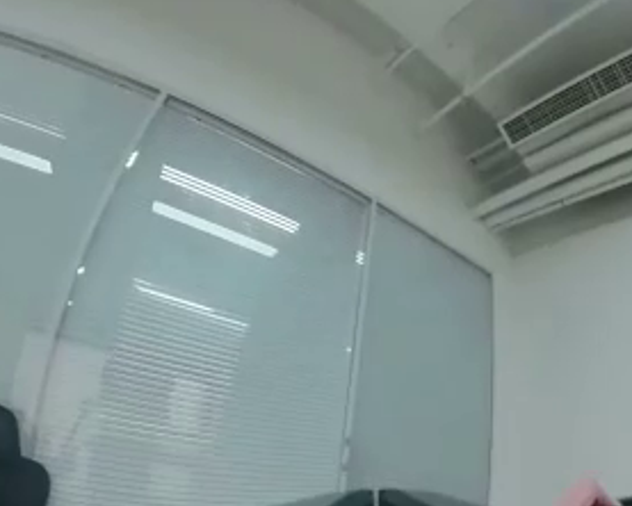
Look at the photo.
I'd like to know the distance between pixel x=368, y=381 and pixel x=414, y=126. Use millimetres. about 1706 mm
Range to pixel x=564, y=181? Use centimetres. about 181.3 cm
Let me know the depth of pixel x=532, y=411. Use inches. about 64.0 in
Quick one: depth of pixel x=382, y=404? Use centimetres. about 133.1 cm
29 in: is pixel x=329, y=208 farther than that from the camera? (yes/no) yes
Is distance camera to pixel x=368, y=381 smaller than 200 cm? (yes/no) yes
